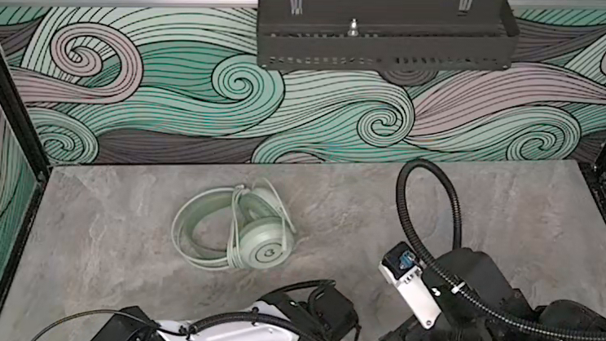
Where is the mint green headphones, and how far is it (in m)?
(239, 228), 1.036 m
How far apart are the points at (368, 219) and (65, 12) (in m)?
0.660
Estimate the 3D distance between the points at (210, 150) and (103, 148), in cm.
23.1
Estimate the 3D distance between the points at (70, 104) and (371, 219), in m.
0.637
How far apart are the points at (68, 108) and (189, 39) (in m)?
0.297
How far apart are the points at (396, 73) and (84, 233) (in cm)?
67.3
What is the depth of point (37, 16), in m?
1.032
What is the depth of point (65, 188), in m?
1.219
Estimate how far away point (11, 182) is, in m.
1.182
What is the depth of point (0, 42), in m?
1.069
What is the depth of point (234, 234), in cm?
103.2
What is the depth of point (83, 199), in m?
1.192
